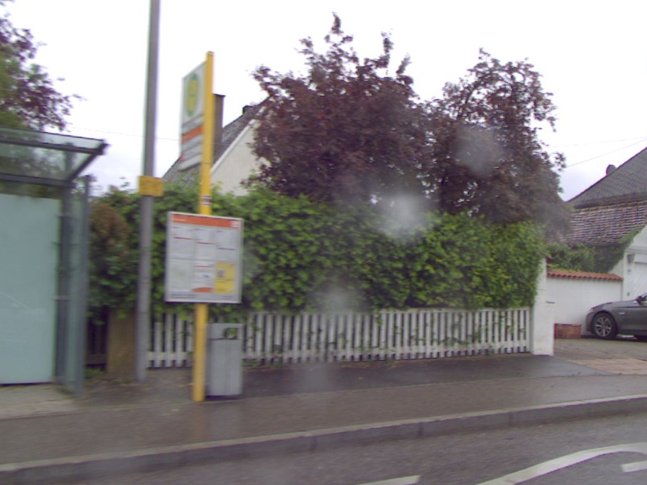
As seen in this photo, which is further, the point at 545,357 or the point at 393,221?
the point at 545,357

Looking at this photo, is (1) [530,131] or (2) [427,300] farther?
(1) [530,131]

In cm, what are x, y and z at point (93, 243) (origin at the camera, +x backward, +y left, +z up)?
(-754, 261, -2)

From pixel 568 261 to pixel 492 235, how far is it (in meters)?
9.98

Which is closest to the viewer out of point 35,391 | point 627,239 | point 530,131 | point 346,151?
point 35,391

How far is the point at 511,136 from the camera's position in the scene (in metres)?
11.3

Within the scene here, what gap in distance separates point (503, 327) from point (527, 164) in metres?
2.62

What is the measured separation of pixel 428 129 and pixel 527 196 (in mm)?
1918

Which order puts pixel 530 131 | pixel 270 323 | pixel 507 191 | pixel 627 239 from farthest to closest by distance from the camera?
pixel 627 239
pixel 530 131
pixel 507 191
pixel 270 323

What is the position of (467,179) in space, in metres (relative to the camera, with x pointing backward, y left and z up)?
(-10.17, -2.21, 0.92)

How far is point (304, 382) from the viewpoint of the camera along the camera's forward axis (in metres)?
8.88

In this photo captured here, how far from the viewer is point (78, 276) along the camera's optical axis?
24.5 feet

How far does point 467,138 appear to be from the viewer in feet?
32.8

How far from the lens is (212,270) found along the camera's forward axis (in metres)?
6.62

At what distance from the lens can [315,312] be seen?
29.6 ft

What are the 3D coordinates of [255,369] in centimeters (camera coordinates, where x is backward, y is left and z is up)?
(-859, 90, -160)

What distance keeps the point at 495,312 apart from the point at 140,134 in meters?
6.05

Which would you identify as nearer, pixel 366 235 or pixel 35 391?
pixel 35 391

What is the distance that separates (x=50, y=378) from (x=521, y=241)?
7.06 metres

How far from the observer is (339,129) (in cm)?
1004

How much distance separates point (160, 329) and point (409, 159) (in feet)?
15.1

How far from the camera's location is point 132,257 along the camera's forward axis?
776 cm

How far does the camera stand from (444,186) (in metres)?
10.5
